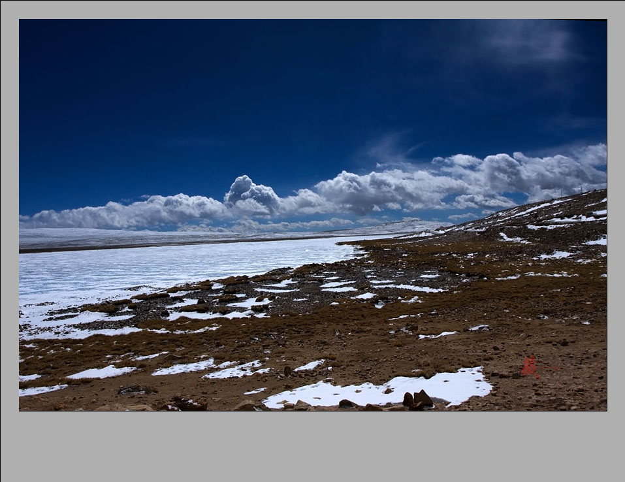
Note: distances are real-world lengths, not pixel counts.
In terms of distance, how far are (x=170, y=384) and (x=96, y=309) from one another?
1481 cm

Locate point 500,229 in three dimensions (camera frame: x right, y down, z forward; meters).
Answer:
(34.80, -2.11, 58.53)

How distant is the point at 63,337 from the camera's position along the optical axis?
14.5 metres

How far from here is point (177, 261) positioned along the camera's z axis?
167ft

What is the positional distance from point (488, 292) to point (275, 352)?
14324 mm

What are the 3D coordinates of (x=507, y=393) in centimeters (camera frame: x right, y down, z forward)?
(326, 255, 529)

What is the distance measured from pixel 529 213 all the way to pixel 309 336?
78027 millimetres

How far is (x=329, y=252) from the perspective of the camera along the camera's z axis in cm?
5931

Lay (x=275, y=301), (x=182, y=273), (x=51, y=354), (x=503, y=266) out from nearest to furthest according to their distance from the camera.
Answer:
(x=51, y=354) → (x=275, y=301) → (x=503, y=266) → (x=182, y=273)

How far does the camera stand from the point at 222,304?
806 inches

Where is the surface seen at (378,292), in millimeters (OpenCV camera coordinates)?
(4515, 3554, 21656)

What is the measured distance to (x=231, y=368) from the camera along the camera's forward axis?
9391 millimetres

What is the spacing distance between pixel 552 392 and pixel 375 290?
57.3ft

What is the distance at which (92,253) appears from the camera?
3061 inches

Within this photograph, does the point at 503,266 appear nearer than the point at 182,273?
Yes

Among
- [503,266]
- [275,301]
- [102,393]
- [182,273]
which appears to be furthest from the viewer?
[182,273]

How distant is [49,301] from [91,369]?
15.5 metres

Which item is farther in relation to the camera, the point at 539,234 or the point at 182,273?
the point at 539,234

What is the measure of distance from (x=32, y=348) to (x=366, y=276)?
893 inches

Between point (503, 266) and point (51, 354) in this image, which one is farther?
point (503, 266)

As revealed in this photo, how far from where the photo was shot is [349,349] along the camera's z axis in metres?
10.7

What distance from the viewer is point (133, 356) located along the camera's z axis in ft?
38.1

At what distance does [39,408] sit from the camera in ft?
21.3
